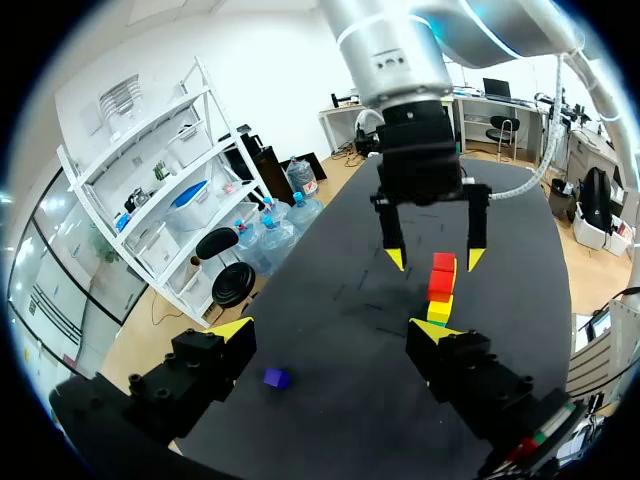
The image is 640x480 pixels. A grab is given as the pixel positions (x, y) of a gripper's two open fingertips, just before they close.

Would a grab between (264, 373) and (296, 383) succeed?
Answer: Yes

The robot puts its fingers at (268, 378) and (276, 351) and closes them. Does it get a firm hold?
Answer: No

